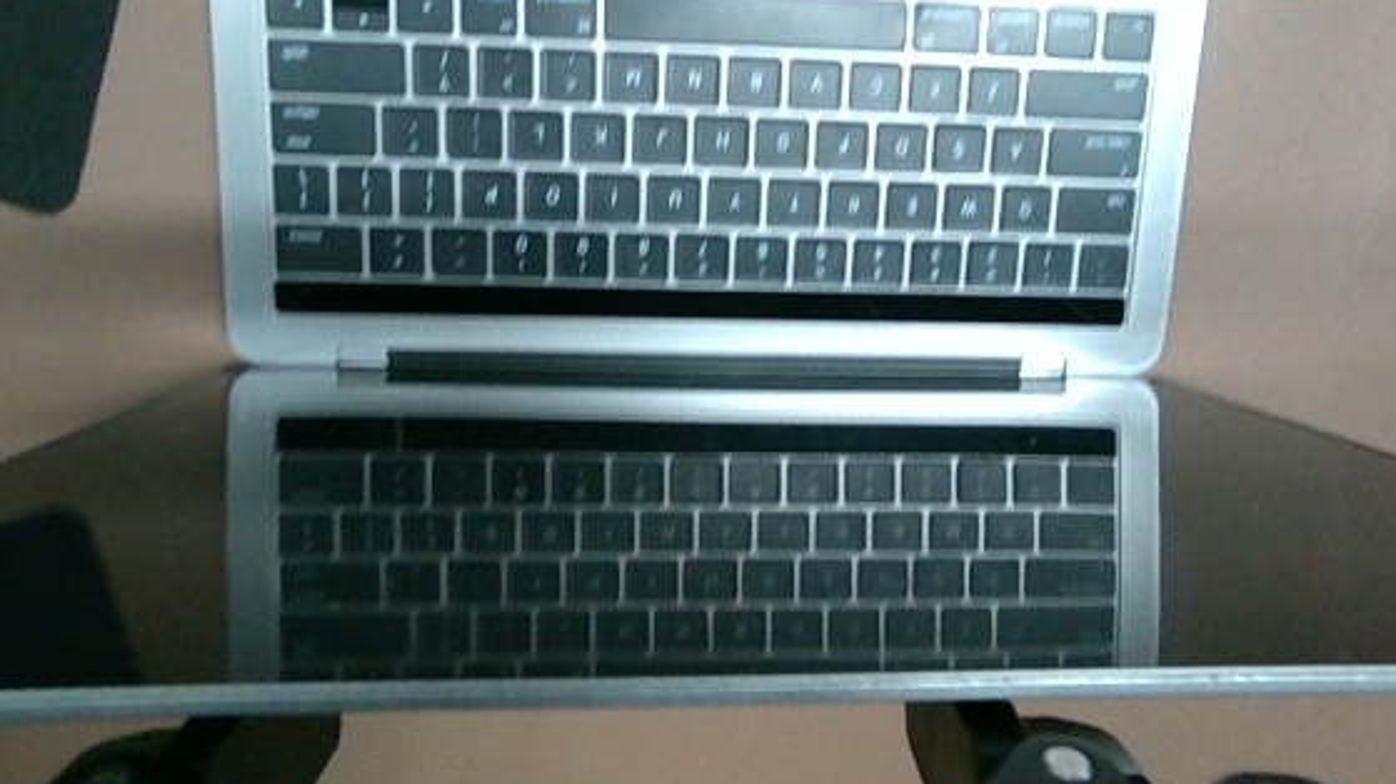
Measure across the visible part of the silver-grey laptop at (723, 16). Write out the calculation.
Actual size ≈ 30.2 cm
Opposite edges: (212, 4), (1201, 28)
Apparent size = √((1201 − 212)² + (28 − 4)²) = 989 px
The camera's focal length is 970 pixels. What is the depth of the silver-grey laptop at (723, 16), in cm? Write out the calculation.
Distance from the camera = focal length × actual size ÷ apparent size = 970 × 30.2 ÷ 989 = 29.6 cm
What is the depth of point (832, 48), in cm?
29.6
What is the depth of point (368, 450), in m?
0.236
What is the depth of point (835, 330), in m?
0.313
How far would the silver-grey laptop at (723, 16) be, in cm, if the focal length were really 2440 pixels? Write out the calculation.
Distance from the camera = focal length × actual size ÷ apparent size = 2440 × 30.2 ÷ 989 = 74.5 cm
